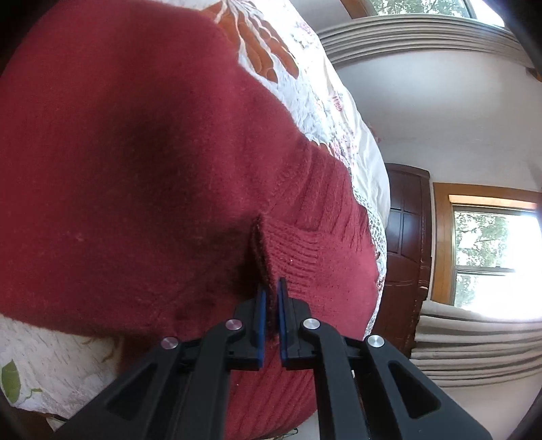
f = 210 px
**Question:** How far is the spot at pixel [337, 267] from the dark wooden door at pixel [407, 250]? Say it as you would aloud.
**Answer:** One hundred thirty centimetres.

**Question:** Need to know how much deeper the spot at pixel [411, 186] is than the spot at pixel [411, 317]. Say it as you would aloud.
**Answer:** Thirty-nine centimetres.

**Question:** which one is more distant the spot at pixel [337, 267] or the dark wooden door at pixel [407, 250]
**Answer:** The dark wooden door at pixel [407, 250].

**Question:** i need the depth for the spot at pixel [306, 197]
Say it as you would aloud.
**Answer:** Sixteen centimetres.

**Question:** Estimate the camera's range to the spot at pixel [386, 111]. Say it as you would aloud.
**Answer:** One hundred forty-five centimetres.

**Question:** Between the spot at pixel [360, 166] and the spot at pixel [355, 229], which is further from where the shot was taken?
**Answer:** The spot at pixel [360, 166].

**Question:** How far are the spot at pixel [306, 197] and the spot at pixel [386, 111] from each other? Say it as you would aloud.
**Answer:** One hundred ninety-six centimetres.

